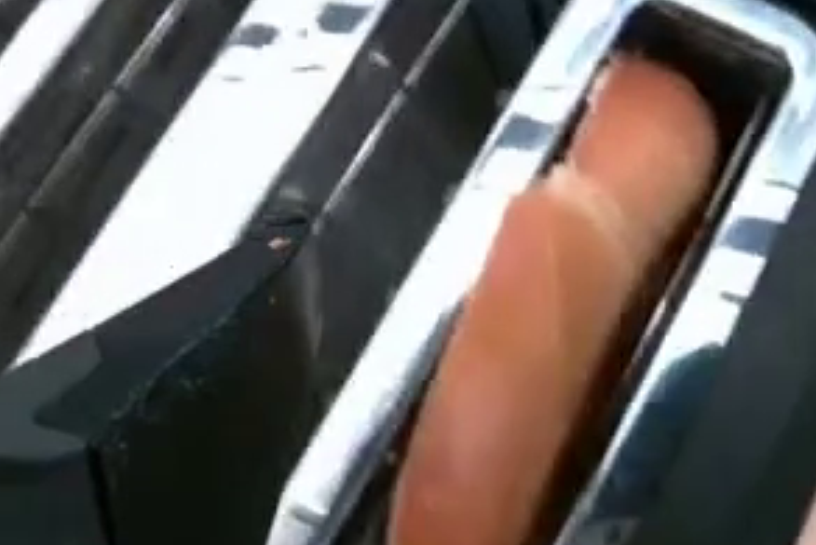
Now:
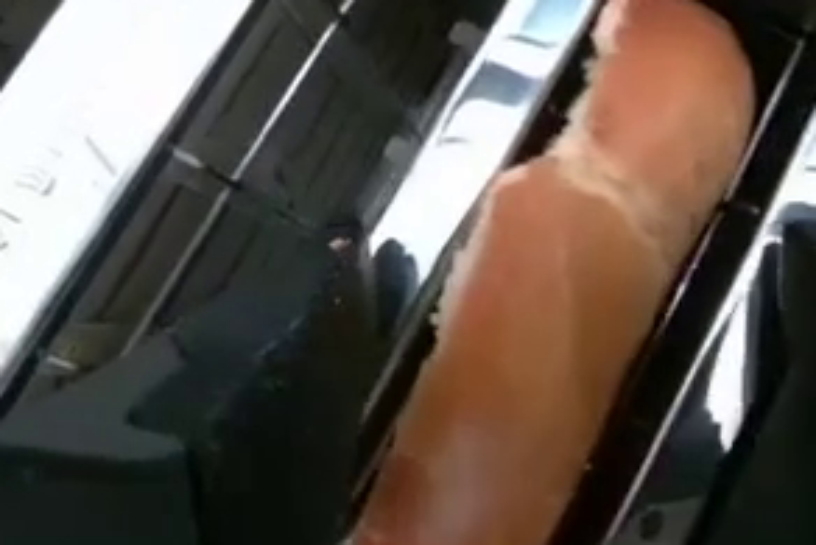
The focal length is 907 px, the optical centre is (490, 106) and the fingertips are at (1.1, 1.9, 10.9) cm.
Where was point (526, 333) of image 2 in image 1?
[523, 309]
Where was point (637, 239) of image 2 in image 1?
[608, 244]
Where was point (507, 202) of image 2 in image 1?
[512, 218]
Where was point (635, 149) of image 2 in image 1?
[610, 179]
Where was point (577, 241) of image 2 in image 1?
[562, 245]
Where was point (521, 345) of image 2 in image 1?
[519, 318]
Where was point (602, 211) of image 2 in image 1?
[581, 223]
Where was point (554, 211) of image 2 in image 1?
[546, 223]
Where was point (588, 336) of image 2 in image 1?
[570, 313]
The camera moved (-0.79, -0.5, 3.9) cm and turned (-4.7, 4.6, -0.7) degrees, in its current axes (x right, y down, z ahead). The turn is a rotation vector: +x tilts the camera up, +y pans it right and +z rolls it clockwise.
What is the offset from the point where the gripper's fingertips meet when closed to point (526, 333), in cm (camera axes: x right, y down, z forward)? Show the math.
Same point in image 1: (523, 309)
Lens distortion: small
Without the rotation = (523, 309) rotated by (4.7, -4.6, 0.7) degrees = (448, 232)
Shift in y = 232 − 333 = -101 px
Pixels from centre = 232 − 106 = 126 px
Depth = (focal length × move down − pixels from centre × move ahead) / shift = (907 × (-0.5) − 126 × 3.9) / (-101) = (-453.5 − 491.4) / (-101) = -944.9 / (-101) = 9.4 cm
Right of the camera = (x − centre x) × depth / focal length = (526 − 490) × 9.4 / 907 = 0.4 cm
Down from the camera = (y − centre y) × depth / focal length = (333 − 106) × 9.4 / 907 = 2.4 cm
From the fingertips = (right, down, depth) − fingertips = (0.4, 2.4, 9.4) − (1.1, 1.9, 10.9) = (-0.7, 0.5, -1.5) cm
Would the fingertips close on that exact spot? yes
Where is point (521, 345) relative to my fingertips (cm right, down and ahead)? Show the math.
Same point in image 1: (519, 318)
Lens distortion: small
Without the rotation = (519, 318) rotated by (4.7, -4.6, 0.7) degrees = (444, 241)
Shift in y = 241 − 345 = -104 px
Pixels from centre = 241 − 106 = 135 px
Depth = (focal length × move down − pixels from centre × move ahead) / shift = (907 × (-0.5) − 135 × 3.9) / (-104) = (-453.5 − 526.5) / (-104) = -980 / (-104) = 9.4 cm
Right of the camera = (x − centre x) × depth / focal length = (521 − 490) × 9.4 / 907 = 0.3 cm
Down from the camera = (y − centre y) × depth / focal length = (345 − 106) × 9.4 / 907 = 2.5 cm
From the fingertips = (right, down, depth) − fingertips = (0.3, 2.5, 9.4) − (1.1, 1.9, 10.9) = (-0.8, 0.6, -1.5) cm
Would the fingertips close on that exact spot? yes
